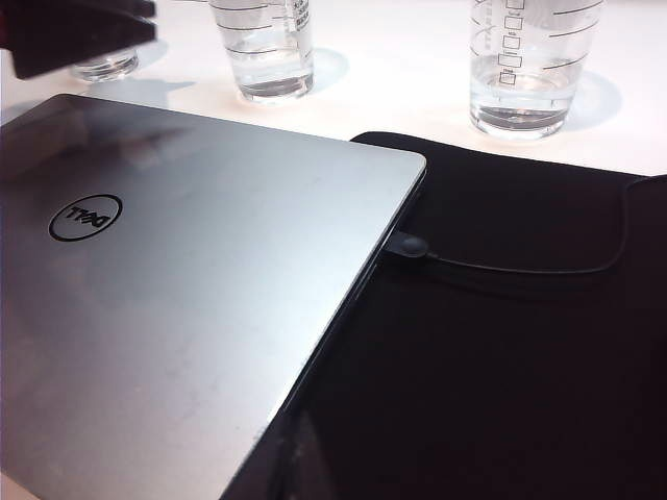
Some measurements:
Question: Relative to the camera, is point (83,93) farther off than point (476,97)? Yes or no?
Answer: yes

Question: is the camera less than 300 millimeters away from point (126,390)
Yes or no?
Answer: yes

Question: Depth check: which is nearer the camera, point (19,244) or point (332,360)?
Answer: It looks like point (332,360) is nearer.

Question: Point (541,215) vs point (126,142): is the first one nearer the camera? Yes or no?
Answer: yes

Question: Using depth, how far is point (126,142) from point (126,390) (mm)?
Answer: I get 191 millimeters.

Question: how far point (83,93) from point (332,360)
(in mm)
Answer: Roughly 388 millimeters.

